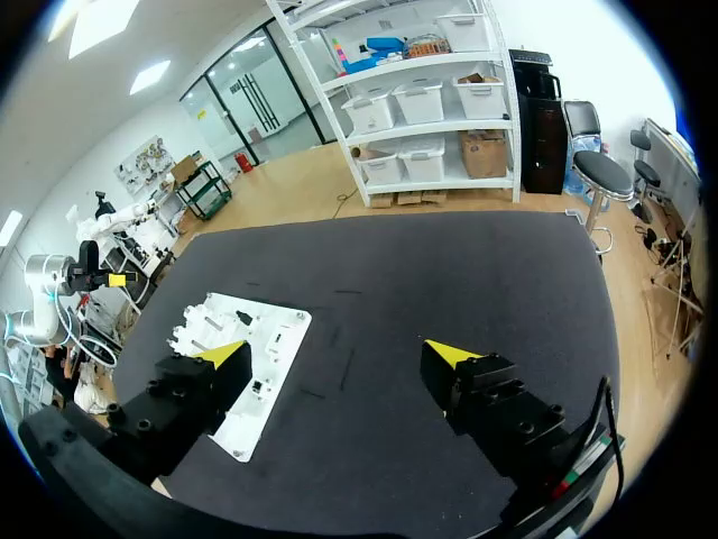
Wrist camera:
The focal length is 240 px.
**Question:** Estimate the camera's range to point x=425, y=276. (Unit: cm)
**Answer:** 33.3 cm.

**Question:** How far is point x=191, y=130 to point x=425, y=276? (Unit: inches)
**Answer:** 176.9 in.

